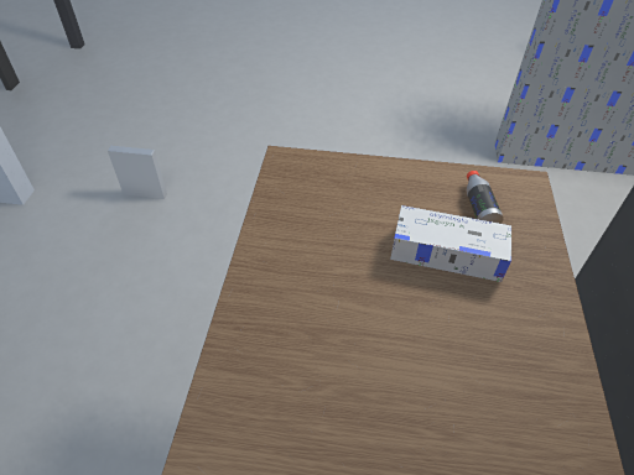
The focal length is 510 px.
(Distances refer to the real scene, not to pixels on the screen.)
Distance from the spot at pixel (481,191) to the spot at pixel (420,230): 8.8 inches
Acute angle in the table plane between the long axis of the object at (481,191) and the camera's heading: 4°
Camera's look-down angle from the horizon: 48°
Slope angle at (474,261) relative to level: 90°
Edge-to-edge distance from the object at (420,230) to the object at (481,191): 1.5 inches
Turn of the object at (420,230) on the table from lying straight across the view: 15°
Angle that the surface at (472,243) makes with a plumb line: 90°
